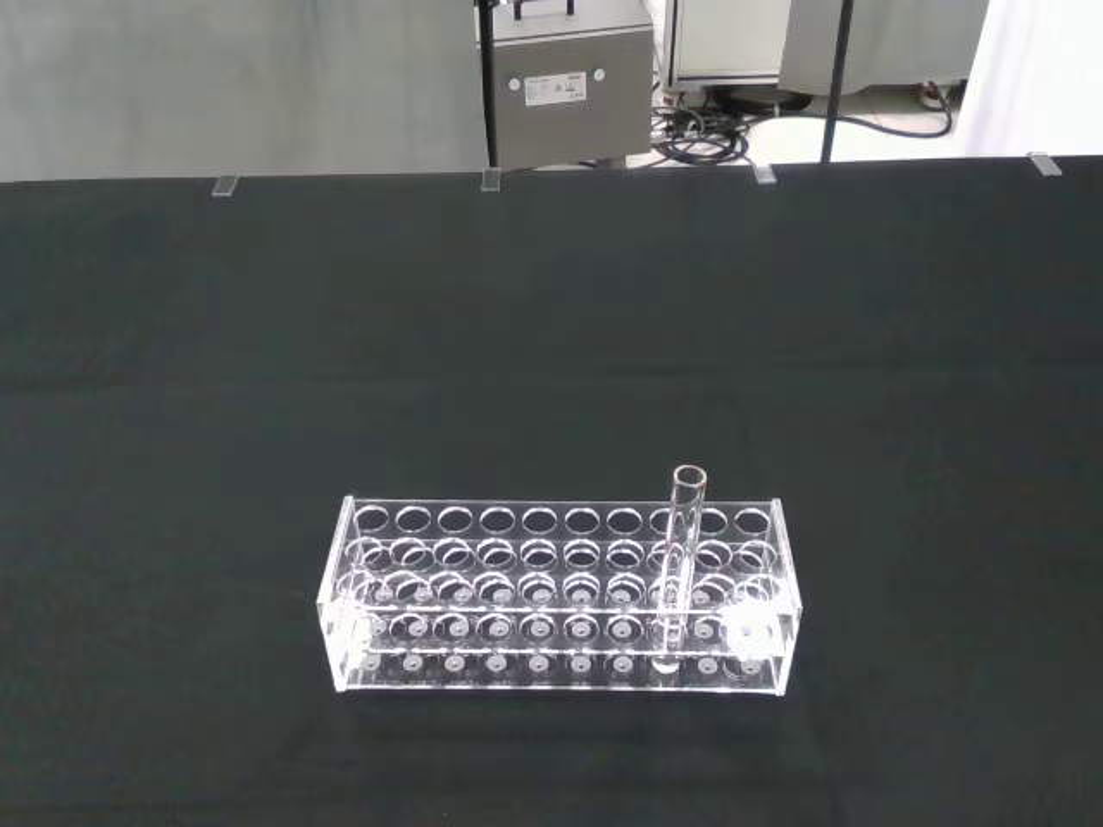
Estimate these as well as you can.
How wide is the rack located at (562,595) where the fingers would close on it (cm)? 10.4 centimeters
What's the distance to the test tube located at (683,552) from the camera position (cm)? 53.9 centimeters
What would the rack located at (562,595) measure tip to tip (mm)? 245 millimeters
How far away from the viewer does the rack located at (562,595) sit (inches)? 22.2 inches
